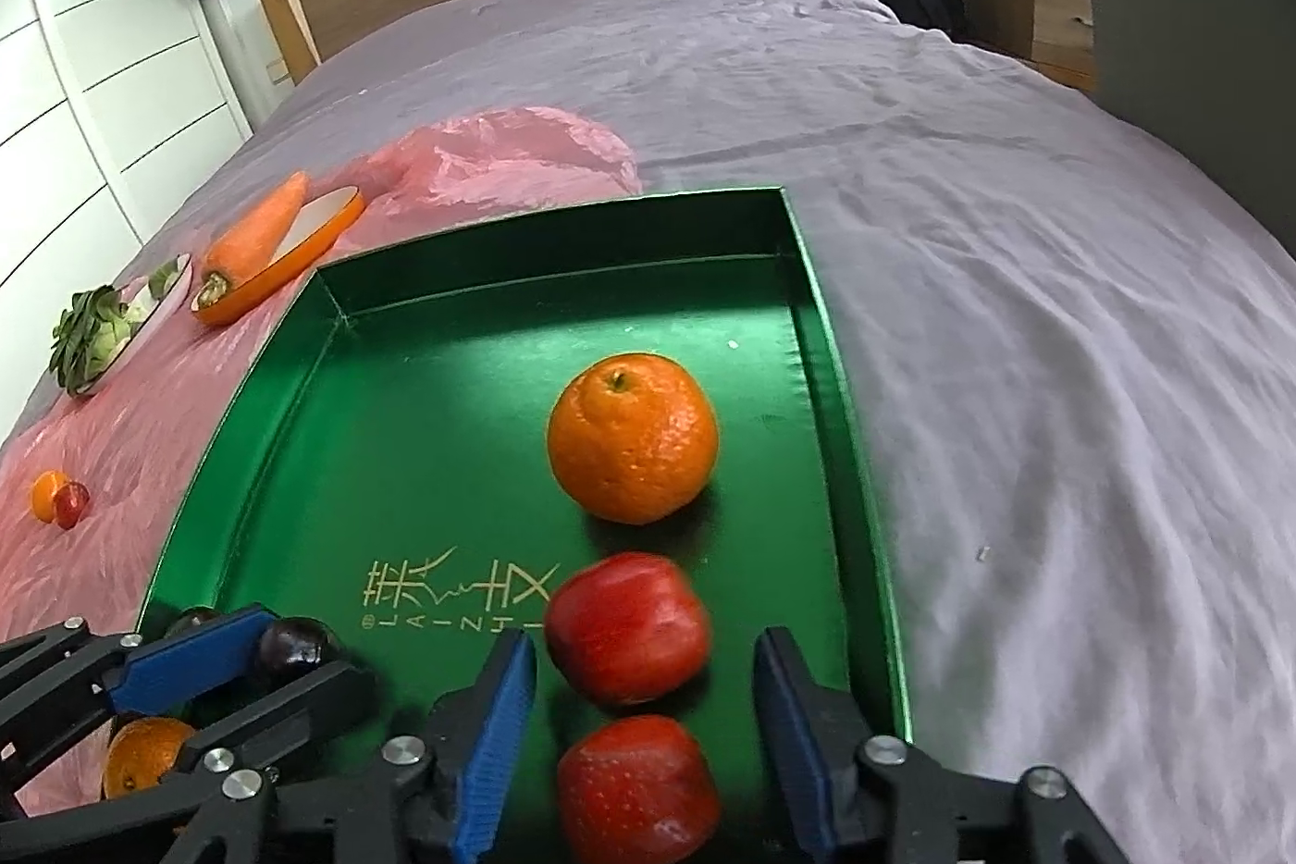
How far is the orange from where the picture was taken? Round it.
13 centimetres
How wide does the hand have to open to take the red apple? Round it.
3 centimetres
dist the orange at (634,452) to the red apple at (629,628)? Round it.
4 centimetres
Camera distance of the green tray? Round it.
18 centimetres
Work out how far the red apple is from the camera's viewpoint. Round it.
11 centimetres
